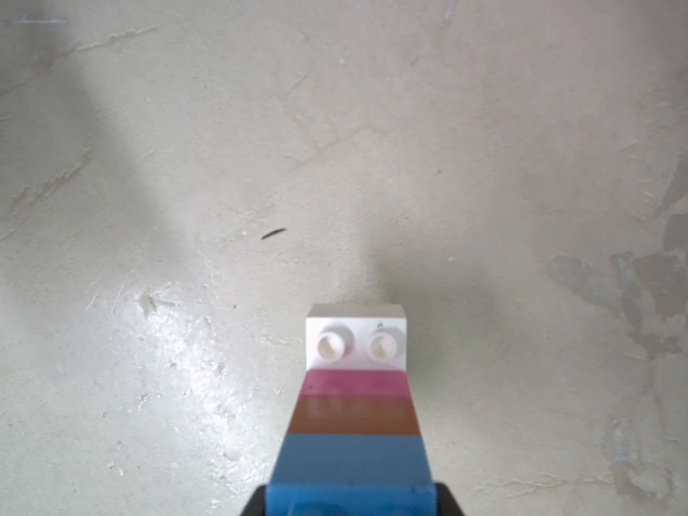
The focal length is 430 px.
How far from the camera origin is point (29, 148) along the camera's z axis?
0.627ft

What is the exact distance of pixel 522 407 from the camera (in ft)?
0.64

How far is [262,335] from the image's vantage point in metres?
0.20

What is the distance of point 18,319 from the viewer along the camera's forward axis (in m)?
0.20

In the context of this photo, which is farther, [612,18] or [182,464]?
[182,464]

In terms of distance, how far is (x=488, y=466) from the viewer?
7.78 inches

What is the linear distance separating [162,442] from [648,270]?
0.772 ft

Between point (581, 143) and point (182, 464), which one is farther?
point (182, 464)

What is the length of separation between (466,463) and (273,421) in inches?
3.65

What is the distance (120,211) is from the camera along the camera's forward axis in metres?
0.19

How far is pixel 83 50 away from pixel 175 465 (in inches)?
7.04

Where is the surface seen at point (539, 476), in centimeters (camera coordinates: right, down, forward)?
(9.3, 9.6, 19.7)

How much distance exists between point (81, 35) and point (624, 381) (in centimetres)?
27.7

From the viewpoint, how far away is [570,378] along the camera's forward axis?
0.630 ft

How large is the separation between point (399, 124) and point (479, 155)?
0.120 ft

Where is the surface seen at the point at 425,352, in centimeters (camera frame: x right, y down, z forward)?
(3.8, 4.0, 19.4)

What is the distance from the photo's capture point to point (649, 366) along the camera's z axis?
19.0 centimetres

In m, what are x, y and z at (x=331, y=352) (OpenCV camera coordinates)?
(-0.004, 0.031, 0.150)

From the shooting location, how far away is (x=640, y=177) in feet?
0.60

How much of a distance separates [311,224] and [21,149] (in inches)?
5.13

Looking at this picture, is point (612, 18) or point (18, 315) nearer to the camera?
point (612, 18)
